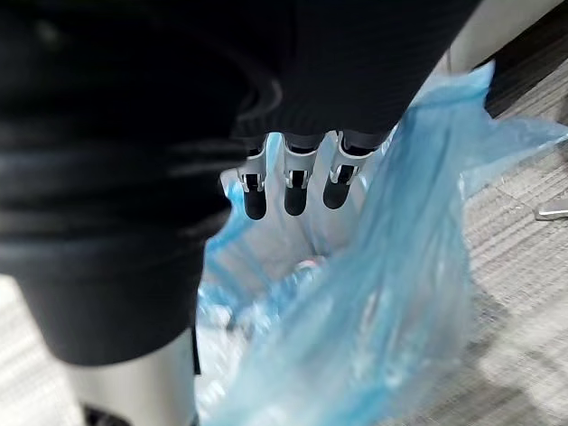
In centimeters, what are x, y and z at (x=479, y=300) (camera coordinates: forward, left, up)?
(34.3, -24.6, -11.1)

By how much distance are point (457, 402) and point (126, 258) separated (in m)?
0.38

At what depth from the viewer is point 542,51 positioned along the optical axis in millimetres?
554

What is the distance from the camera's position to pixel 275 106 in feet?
0.23

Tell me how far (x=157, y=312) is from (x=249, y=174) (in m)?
0.10

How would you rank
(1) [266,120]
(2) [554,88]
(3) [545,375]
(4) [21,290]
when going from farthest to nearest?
(2) [554,88] → (3) [545,375] → (1) [266,120] → (4) [21,290]

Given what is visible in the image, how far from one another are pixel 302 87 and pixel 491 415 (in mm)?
382

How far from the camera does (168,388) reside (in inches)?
2.67

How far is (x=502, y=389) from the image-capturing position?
28.5 centimetres

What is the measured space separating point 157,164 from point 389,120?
69 mm

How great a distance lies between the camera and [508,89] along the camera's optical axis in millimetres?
534

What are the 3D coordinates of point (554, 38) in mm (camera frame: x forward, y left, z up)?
(561, -551, 357)

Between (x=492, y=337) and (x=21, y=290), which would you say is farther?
(x=492, y=337)

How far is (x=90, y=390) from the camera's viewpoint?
6.1cm

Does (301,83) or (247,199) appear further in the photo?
(247,199)

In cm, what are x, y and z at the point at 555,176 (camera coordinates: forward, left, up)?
(40.9, -40.3, 5.4)

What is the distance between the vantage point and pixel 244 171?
0.14 m

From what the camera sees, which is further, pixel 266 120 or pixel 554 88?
pixel 554 88

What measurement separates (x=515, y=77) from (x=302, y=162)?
0.63m

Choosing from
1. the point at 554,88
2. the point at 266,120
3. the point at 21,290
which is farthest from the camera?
the point at 554,88

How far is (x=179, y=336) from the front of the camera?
66 millimetres

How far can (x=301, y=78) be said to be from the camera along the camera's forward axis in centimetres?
6.3

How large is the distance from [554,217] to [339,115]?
0.45 meters
